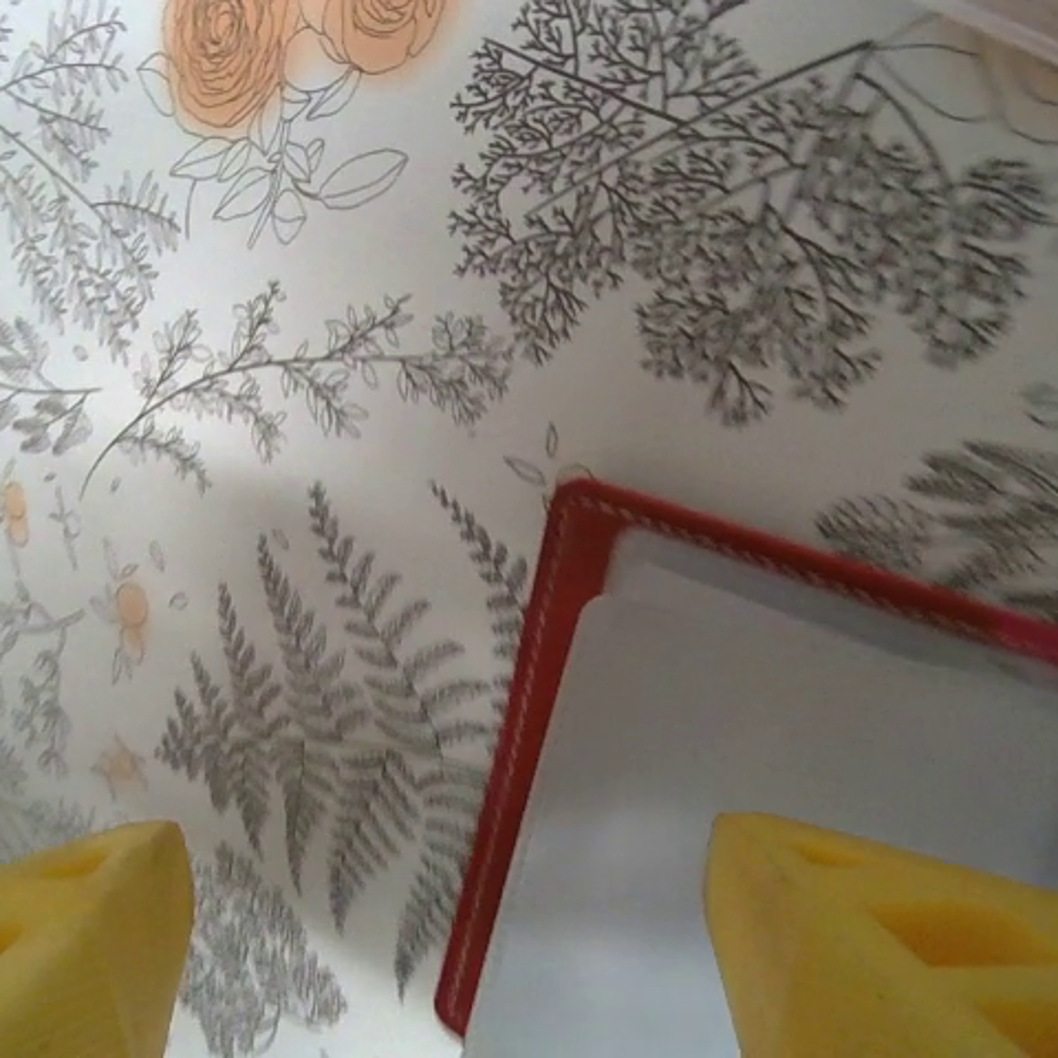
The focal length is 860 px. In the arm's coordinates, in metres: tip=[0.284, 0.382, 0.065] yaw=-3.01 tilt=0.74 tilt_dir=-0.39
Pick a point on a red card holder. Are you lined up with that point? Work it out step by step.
Red card holder: at (591, 512)
Where the gripper would land if it went straight down: (642, 736)
Error right in the picture ≈ -0.009 m
Error up in the picture ≈ 0.034 m
Picture right, in the arm's axes = (cos(yaw), sin(yaw)) = (cos(-3.01), sin(-3.01)) = (-0.991, -0.131)
Picture up, in the arm's axes = (-sin(yaw), cos(yaw)) = (0.131, -0.991)
Move = error right × picture right + error up × picture up = -0.009 × (-0.991, -0.131) + 0.034 × (0.131, -0.991) = (0.013, -0.033) m
Goal = tip + move = (0.284, 0.382) + (0.013, -0.033) = (0.297, 0.349) m
Length of the move = √(0.013² + (-0.033)²) = 0.035 m
Lined up (within 0.02 m)? 0.035 ≥ 0.02, so no
